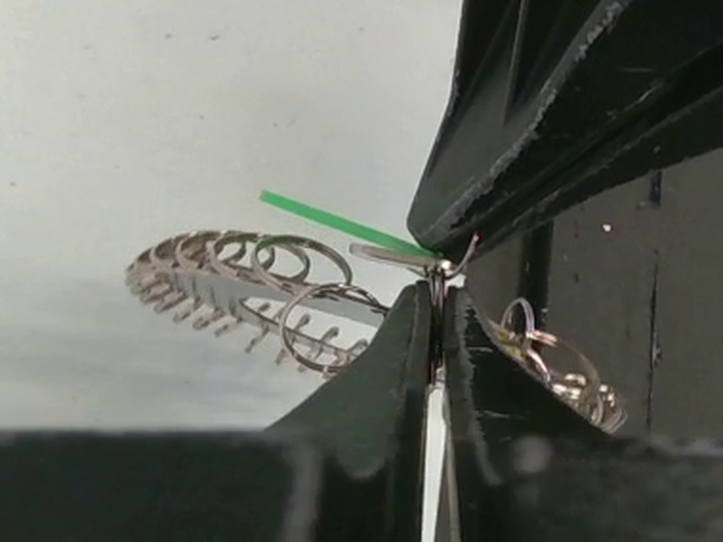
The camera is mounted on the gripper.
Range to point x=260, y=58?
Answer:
Around 35.7 cm.
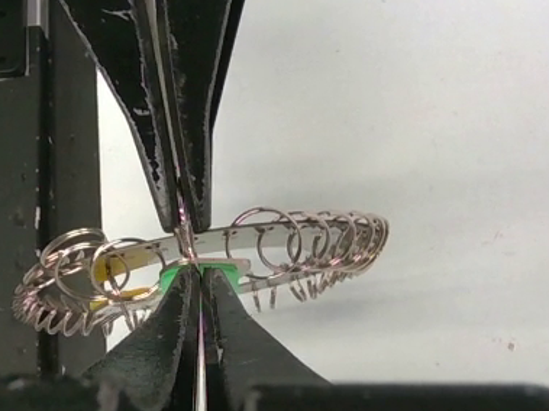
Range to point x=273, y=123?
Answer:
Around 39.7 cm.
